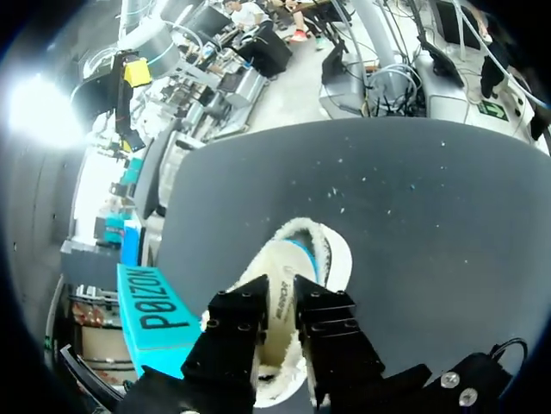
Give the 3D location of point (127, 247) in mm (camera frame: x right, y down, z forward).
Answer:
(-1104, 249, 949)

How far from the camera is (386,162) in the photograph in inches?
6.45

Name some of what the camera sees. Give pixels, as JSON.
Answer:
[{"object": "shoe", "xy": [331, 260]}, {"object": "printed insole", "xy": [277, 297]}]

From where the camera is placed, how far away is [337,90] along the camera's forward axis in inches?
28.70

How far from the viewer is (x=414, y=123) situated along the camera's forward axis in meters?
0.15

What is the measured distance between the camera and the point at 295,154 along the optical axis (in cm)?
24.1

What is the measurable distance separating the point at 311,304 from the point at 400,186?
0.473 feet

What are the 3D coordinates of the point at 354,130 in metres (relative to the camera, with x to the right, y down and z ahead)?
(0.089, -0.099, 0.194)

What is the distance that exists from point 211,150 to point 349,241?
1.263 ft

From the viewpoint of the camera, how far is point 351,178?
185 mm

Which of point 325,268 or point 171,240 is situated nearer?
point 325,268

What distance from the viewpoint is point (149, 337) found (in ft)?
0.61

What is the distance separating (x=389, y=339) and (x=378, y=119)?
24.1cm

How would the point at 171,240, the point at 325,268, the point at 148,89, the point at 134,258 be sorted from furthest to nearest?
1. the point at 148,89
2. the point at 134,258
3. the point at 171,240
4. the point at 325,268

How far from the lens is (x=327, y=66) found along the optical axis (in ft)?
2.09

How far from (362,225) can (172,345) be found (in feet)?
1.09

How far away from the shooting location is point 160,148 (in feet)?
3.31

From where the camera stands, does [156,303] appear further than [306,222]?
Yes
